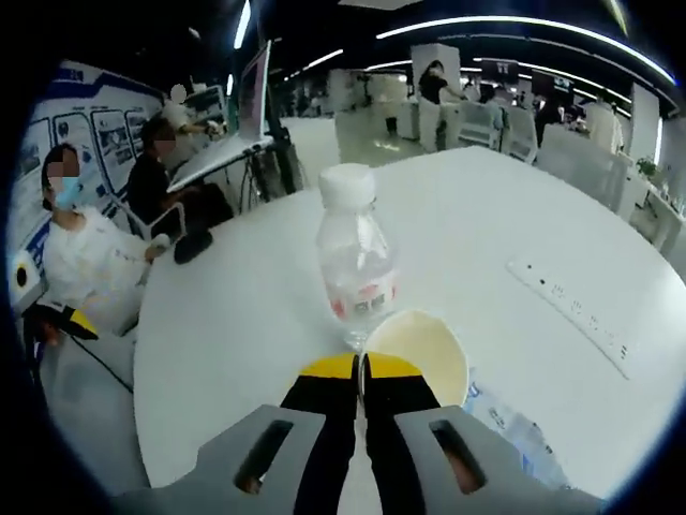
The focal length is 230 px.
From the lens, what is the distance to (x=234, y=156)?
41.1 centimetres

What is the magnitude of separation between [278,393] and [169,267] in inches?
14.96

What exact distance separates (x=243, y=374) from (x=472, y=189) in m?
0.56

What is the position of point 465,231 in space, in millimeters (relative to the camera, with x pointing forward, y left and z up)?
(356, -187, 33)

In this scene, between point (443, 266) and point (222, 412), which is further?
point (443, 266)

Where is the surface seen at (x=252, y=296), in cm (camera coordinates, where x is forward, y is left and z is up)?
(28.9, 14.5, -6.4)

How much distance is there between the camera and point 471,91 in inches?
83.66

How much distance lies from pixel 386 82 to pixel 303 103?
1.82 meters

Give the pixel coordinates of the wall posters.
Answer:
(94, 136)

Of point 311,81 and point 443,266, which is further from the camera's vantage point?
point 311,81

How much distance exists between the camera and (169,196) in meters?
1.11

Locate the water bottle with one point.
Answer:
[356, 262]

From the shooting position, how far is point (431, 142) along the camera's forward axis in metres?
3.10

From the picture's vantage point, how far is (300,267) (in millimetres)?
327

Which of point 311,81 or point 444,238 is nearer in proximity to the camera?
point 444,238

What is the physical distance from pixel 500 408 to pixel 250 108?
0.73 m

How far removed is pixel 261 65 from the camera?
353mm

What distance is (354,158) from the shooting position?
311.2 centimetres

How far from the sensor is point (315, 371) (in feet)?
0.28
